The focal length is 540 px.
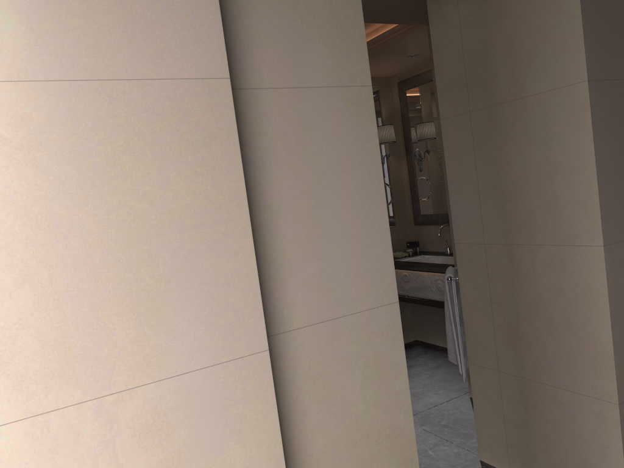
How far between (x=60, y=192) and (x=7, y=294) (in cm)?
21

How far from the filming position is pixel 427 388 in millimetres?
3937

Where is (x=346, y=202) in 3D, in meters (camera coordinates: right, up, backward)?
(0.10, 0.09, -1.51)

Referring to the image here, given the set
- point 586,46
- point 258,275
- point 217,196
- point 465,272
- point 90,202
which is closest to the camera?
point 90,202

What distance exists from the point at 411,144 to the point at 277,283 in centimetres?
374

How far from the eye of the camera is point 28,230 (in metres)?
1.03

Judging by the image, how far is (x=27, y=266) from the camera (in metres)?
1.03

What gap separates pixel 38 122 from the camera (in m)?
1.04

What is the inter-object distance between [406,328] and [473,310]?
2.43 meters

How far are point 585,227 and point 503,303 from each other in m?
0.58

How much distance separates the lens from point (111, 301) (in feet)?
3.61

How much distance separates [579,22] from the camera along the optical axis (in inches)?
79.9

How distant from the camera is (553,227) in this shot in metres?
2.26

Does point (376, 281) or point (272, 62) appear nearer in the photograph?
point (272, 62)

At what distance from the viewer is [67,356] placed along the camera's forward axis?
1061 mm

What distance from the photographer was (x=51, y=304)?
1048 mm

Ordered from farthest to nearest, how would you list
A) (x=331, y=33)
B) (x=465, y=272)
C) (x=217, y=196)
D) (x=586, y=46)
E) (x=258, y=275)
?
1. (x=465, y=272)
2. (x=586, y=46)
3. (x=331, y=33)
4. (x=258, y=275)
5. (x=217, y=196)

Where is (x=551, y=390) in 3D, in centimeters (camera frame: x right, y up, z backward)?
(106, -70, -240)

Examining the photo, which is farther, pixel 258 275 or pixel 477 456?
pixel 477 456

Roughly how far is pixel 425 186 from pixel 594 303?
2.77 m

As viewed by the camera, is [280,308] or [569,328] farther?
[569,328]

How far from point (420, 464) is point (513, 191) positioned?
1.54 m

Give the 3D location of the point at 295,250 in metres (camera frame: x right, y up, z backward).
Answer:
(-0.04, -0.04, -1.43)
